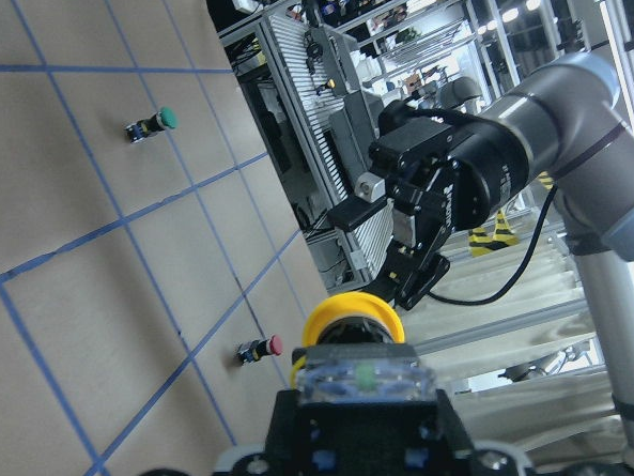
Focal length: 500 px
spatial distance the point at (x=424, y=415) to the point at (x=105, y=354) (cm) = 61.3
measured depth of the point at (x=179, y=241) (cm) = 88.2
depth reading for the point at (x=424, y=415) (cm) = 11.9
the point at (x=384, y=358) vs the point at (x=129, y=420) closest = point at (x=384, y=358)
